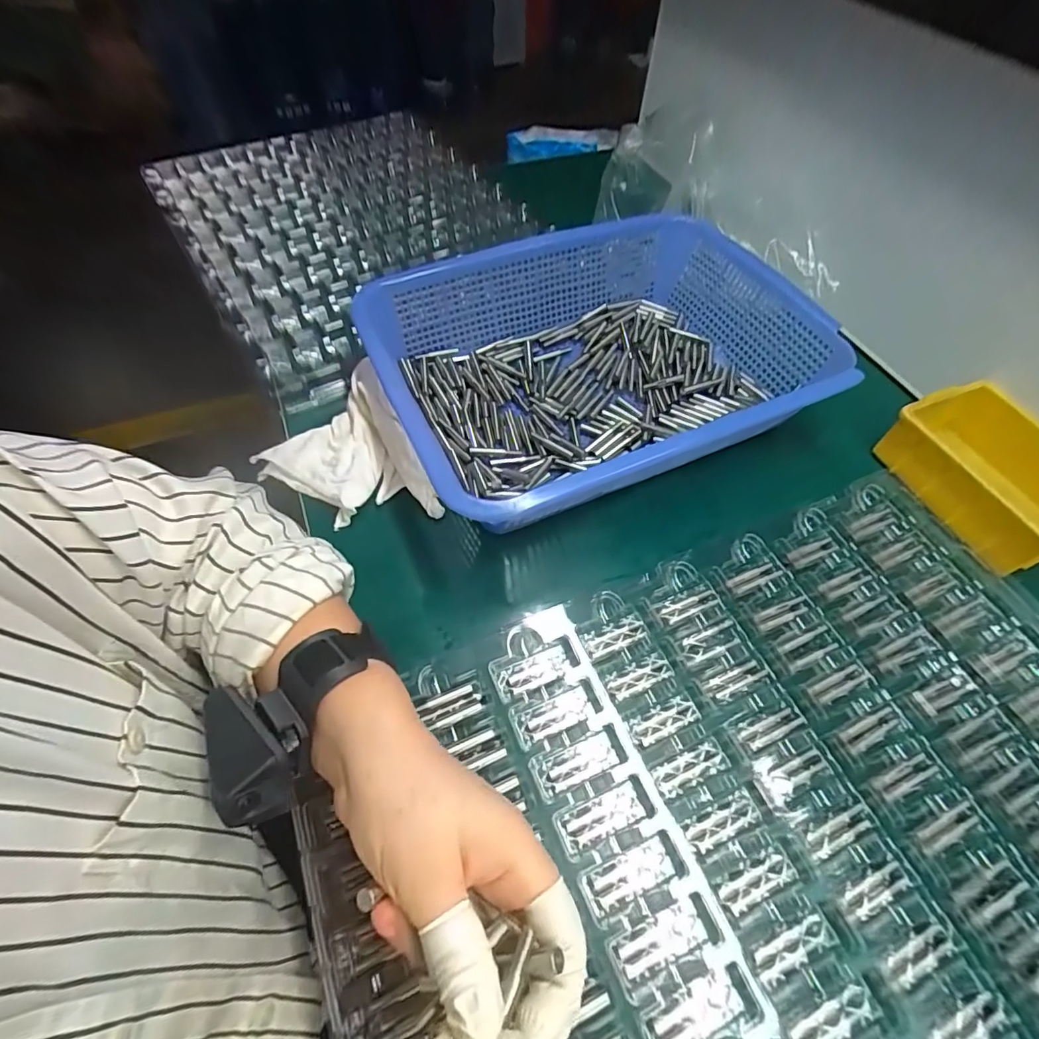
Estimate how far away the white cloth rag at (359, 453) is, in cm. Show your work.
Opposite edges: (360, 361), (440, 518)
Real span ≈ 13.9 cm
Span in pixels = √((440 - 360)² + (518 - 361)²) = 176 px
Focal length ≈ 510 px
Depth = focal length × real span / span in pixels = 510 × 13.9 / 176 = 40.3 cm
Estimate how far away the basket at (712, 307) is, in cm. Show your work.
Opposite edges: (411, 445), (806, 294)
Real span ≈ 36.8 cm
Span in pixels = √((806 - 411)² + (445 - 294)²) = 423 px
Depth = focal length × real span / span in pixels = 510 × 36.8 / 423 = 44.4 cm
